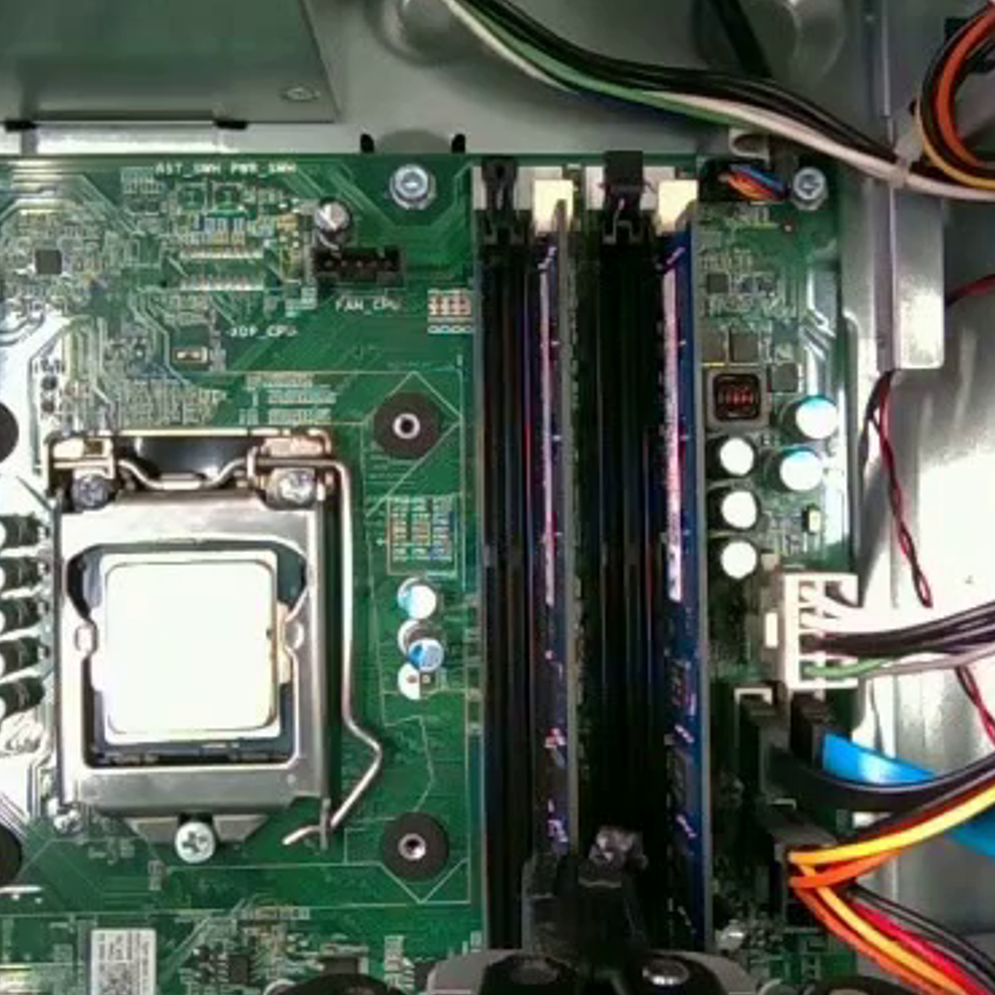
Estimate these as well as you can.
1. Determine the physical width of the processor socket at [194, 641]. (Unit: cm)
I'd estimate 4.8 cm.
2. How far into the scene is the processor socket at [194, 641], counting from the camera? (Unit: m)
Somewhere near 0.184 m.
